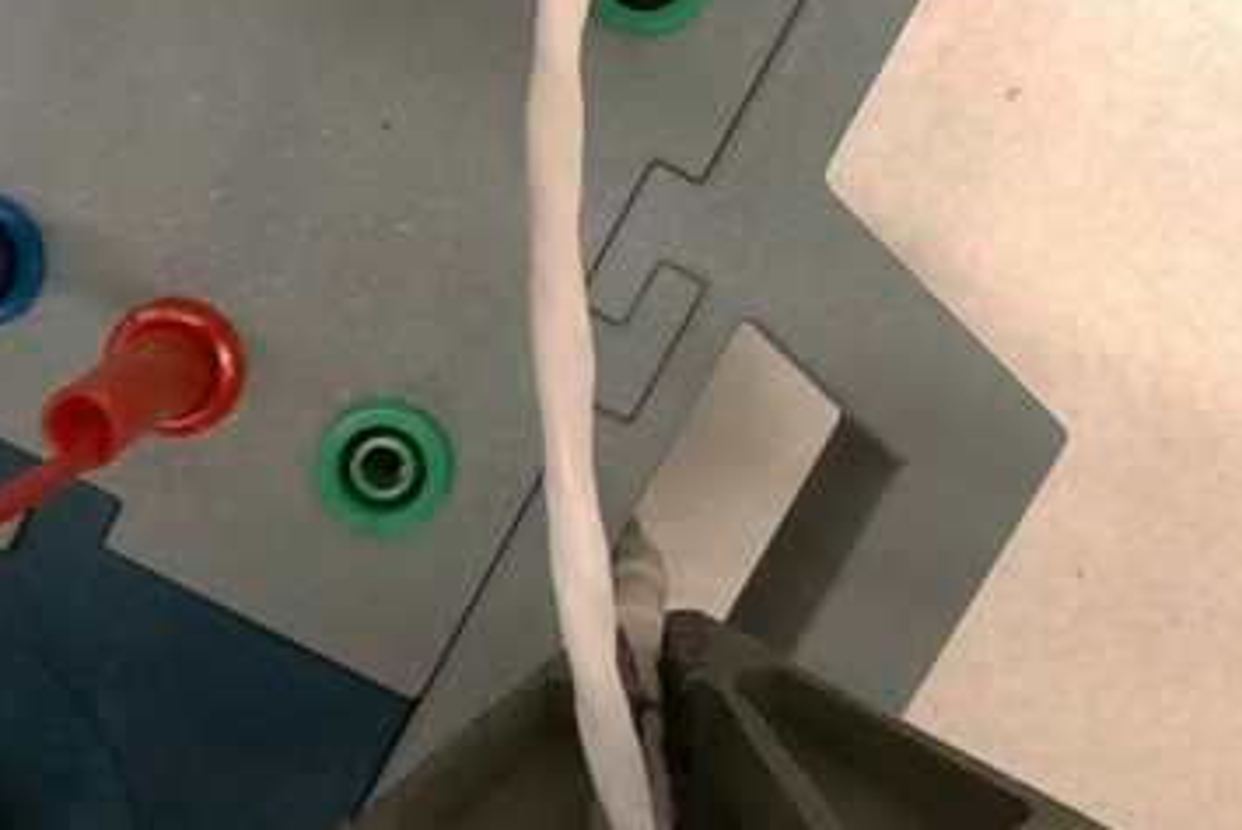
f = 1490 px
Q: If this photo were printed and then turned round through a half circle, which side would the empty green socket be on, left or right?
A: right
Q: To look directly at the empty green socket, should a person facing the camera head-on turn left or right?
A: right
